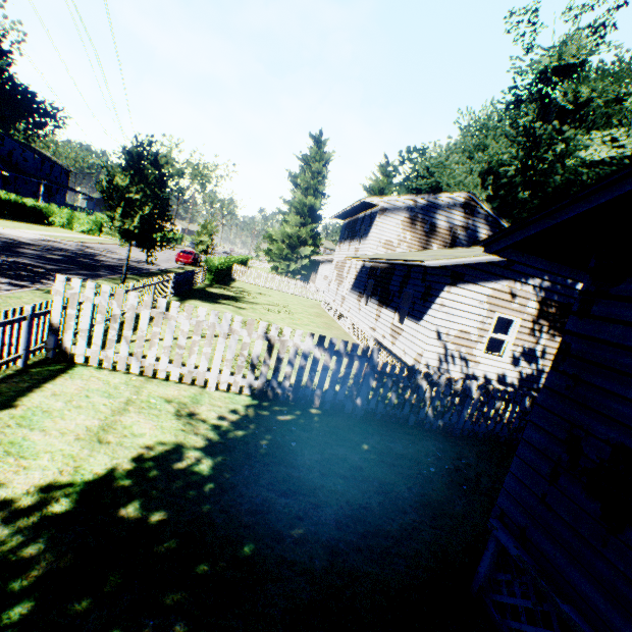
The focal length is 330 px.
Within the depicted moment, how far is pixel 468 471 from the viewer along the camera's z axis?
24.0 ft

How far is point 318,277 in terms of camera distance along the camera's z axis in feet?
143

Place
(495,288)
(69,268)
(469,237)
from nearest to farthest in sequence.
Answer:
(495,288) < (69,268) < (469,237)

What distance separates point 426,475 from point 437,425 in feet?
8.18

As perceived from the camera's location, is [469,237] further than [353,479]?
Yes

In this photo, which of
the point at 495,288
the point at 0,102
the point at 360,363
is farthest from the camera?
the point at 0,102

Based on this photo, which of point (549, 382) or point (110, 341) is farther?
point (110, 341)

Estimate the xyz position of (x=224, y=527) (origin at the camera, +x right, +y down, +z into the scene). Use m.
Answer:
(-1.18, 2.73, 4.21)

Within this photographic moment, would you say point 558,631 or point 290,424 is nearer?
point 558,631

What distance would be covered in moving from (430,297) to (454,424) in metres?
4.46

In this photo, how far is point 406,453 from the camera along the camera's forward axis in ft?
24.3

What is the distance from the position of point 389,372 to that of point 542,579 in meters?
5.29

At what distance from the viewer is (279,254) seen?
158 feet

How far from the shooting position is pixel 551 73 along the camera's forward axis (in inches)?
1164

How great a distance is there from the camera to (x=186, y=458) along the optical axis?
531cm

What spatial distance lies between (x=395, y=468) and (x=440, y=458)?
1.62m

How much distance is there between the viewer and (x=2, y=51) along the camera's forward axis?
2423 inches

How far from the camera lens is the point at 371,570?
163 inches

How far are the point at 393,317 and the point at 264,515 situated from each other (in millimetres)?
10764

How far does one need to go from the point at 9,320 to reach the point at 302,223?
148ft

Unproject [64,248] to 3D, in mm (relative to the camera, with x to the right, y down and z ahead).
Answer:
(-18475, -4992, 24098)

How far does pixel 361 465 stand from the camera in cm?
643

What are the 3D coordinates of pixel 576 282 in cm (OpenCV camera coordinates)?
(913, -116, 1140)
